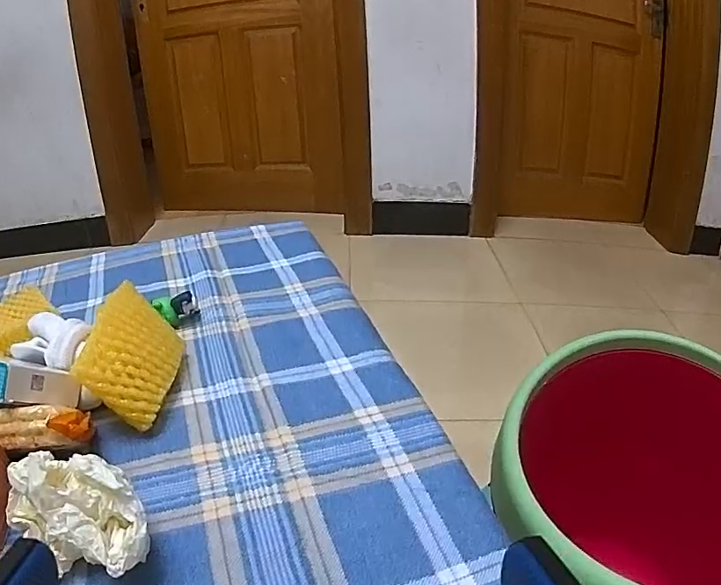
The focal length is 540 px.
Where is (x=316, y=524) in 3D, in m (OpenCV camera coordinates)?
(-0.017, 0.096, 0.209)

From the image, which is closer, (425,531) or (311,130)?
(425,531)

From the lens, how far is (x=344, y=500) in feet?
0.725

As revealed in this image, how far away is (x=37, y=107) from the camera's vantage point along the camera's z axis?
161.9 cm

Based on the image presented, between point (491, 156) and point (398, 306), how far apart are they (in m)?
0.709

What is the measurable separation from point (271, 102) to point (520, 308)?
116.0cm

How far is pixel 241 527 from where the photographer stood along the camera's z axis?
0.205 meters

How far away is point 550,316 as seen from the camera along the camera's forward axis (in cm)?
145.9

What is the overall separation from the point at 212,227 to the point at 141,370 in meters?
1.817

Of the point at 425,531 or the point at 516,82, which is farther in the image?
the point at 516,82

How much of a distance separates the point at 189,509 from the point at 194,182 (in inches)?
80.46

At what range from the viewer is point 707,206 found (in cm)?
187.1

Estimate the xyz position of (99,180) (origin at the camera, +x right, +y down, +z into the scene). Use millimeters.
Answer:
(-921, -439, 1775)

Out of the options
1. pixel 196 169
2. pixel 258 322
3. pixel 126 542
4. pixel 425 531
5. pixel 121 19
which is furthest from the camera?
pixel 196 169

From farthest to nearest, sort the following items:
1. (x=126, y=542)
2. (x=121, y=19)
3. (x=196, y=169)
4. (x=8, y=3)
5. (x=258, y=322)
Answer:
(x=196, y=169), (x=121, y=19), (x=8, y=3), (x=258, y=322), (x=126, y=542)

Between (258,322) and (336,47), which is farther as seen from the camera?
(336,47)

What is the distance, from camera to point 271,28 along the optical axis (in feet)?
5.851

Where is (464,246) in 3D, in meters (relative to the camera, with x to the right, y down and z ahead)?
(0.360, -0.164, 1.842)

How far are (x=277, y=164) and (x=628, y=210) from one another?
1.488 m

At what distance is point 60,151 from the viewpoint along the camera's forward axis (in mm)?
1713

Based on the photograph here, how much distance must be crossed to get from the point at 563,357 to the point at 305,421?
0.637 ft

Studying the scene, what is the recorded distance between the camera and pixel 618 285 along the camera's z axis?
164.9cm

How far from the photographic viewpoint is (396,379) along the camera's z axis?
11.77 inches
